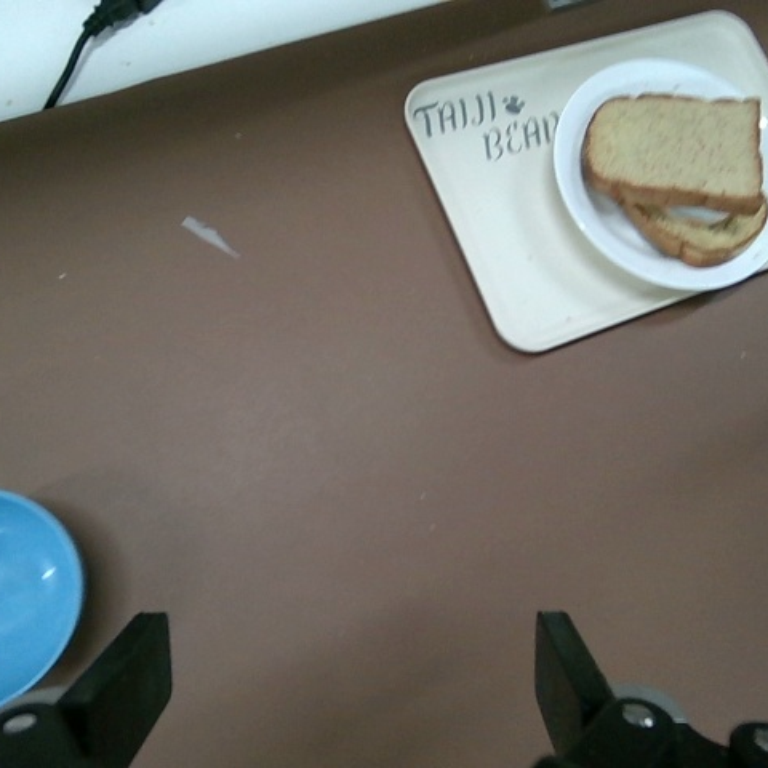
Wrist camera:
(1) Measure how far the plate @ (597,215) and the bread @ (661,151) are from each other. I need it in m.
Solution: 0.069 m
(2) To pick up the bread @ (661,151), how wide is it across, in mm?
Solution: 138 mm
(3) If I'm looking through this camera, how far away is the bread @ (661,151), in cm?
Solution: 50.7 cm
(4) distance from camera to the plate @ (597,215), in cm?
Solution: 53.5 cm
